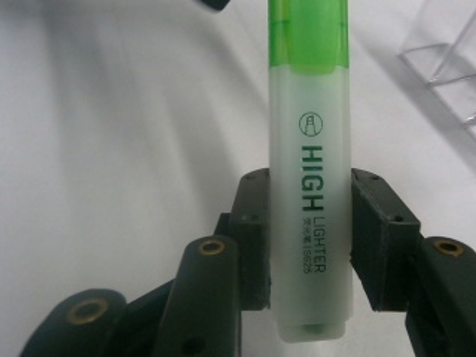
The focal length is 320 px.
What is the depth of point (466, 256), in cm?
6.7
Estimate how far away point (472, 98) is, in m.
0.241
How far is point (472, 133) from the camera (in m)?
0.221
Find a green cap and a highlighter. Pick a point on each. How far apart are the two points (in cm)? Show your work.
Green cap: at (308, 21), depth ≈ 8.4 cm
Highlighter: at (308, 81), depth ≈ 8.4 cm
Gap in the image plane ≈ 1.6 cm
Depth gap = 8.4 − 8.4 = 0.0 cm
Total distance = √(gap in the image plane² + depth gap²) = √(1.6² + 0.0²) = 1.6 cm
